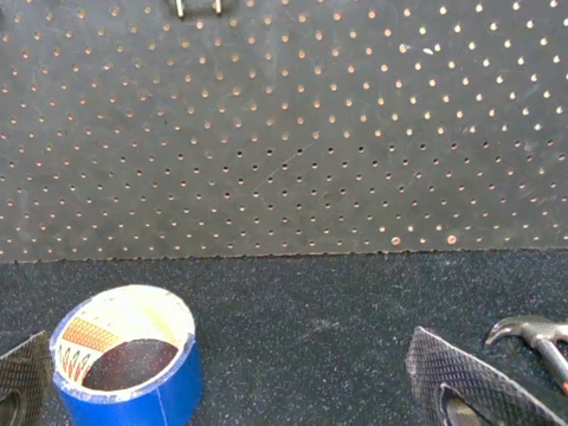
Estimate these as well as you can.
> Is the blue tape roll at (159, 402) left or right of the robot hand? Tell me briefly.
Going by the photo, left.
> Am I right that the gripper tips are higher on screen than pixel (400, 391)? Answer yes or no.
Yes.
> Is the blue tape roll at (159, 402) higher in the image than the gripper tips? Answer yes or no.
No.
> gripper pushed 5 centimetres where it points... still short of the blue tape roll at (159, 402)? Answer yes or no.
yes
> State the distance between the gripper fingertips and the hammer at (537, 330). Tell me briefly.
Looks like 27.0 centimetres.
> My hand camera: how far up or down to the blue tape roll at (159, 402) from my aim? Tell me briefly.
Go 12.0 centimetres down.
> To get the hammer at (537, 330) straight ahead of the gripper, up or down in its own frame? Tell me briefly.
It's down.
